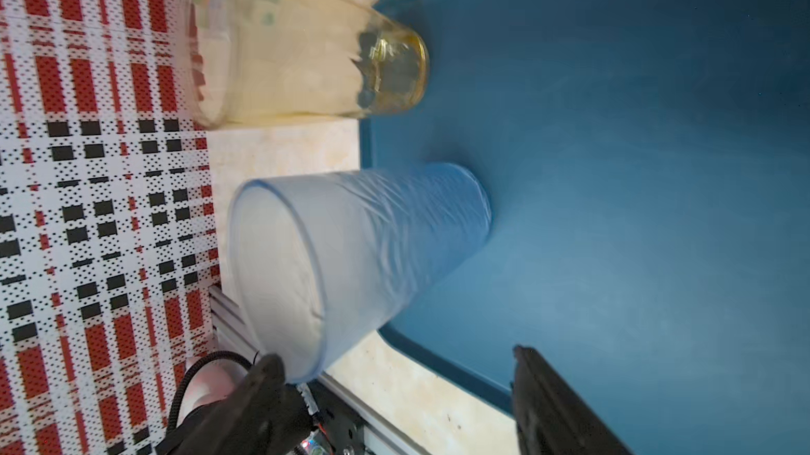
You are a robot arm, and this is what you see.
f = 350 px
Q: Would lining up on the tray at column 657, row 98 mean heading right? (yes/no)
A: yes
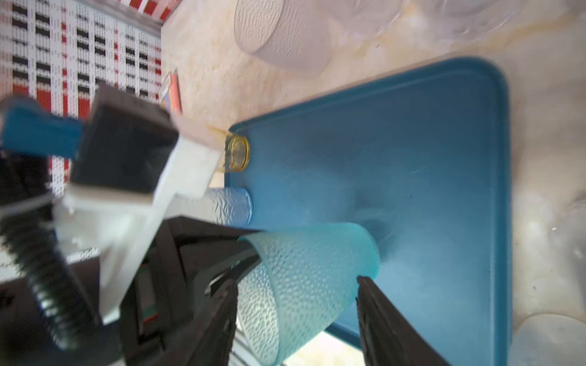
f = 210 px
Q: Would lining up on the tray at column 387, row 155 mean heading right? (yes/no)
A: yes
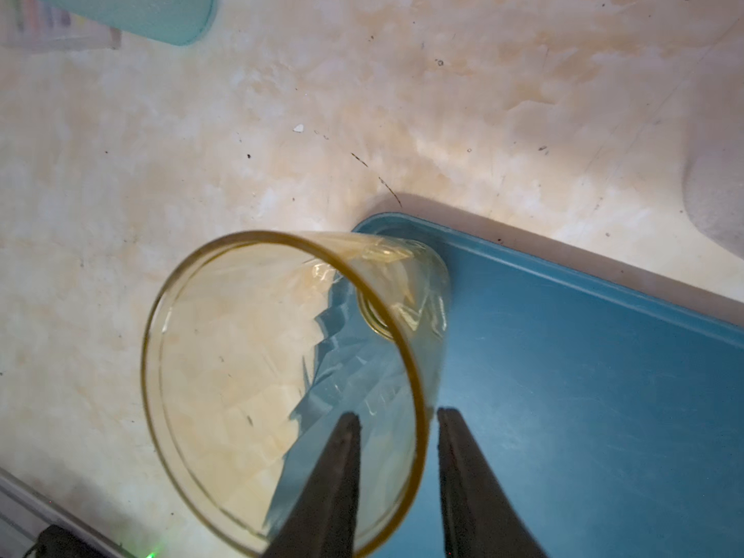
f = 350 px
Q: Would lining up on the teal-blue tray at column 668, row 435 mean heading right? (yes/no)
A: yes
